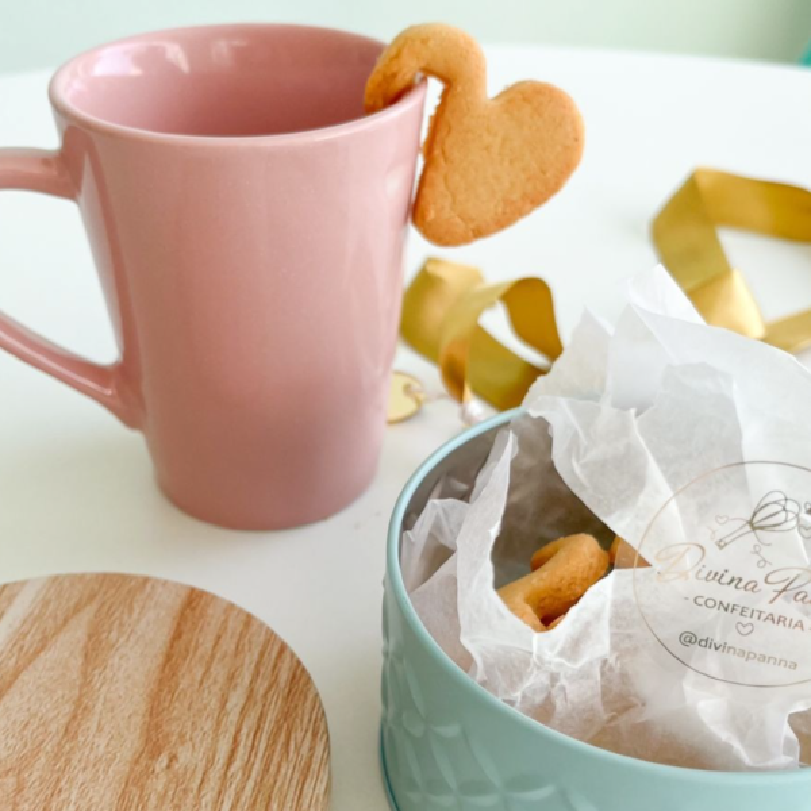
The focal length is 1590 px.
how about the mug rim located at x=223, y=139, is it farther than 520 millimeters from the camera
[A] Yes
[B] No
[B]

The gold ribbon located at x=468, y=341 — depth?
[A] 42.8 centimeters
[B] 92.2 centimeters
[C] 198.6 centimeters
[A]

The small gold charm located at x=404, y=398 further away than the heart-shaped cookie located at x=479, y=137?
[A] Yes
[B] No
[A]

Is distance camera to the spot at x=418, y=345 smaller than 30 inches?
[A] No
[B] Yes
[B]

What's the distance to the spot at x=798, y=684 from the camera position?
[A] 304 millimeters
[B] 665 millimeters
[A]

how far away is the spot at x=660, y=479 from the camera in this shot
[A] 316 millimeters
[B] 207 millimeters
[A]

